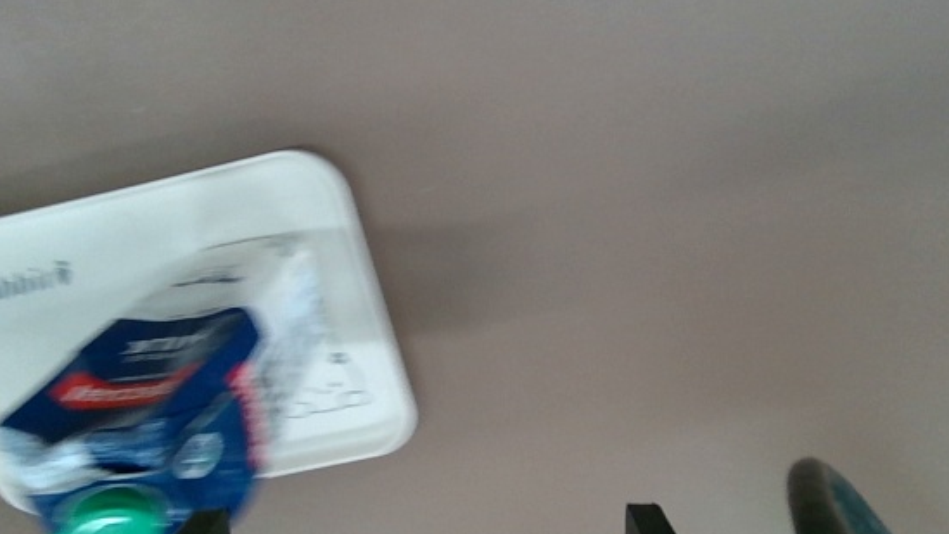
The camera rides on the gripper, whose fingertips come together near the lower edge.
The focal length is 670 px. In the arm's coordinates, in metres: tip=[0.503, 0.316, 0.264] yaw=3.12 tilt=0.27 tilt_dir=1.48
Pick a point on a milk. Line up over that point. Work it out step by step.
Milk: pixel (158, 408)
Where the gripper would land: (458, 208)
Error right in the image ≈ -0.105 m
Error up in the image ≈ -0.018 m
Image right, in the arm's axes = (cos(yaw), sin(yaw)) = (cos(3.12), sin(3.12)) = (-1.000, 0.022)
Image up, in the arm's axes = (-sin(yaw), cos(yaw)) = (-0.022, -1.000)
Move = error right * image right + error up * image up = -0.105 * (-1.000, 0.022) + (-0.018) * (-0.022, -1.000) = (0.105, 0.016) m
Goal = tip + move = (0.503, 0.316) + (0.105, 0.016) = (0.608, 0.332) m
Length of the move = sqrt(0.105^2 + 0.016^2) = 0.106 m
Lined up already (within 0.02 m)? 0.106 >= 0.02, so no
